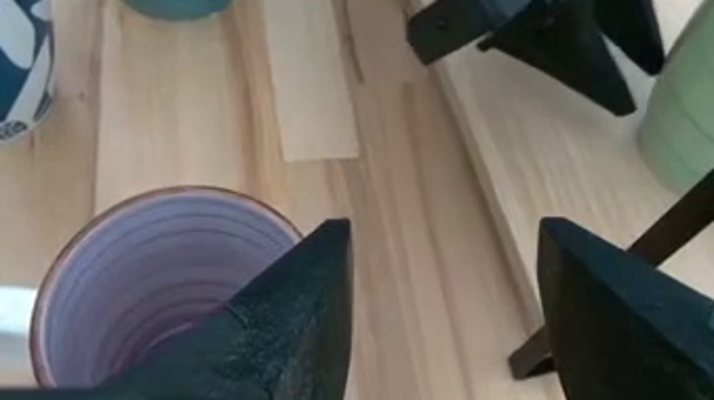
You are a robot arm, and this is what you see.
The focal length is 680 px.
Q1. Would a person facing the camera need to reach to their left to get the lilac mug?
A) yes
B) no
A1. B

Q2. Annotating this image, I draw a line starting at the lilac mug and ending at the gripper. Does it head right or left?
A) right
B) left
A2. A

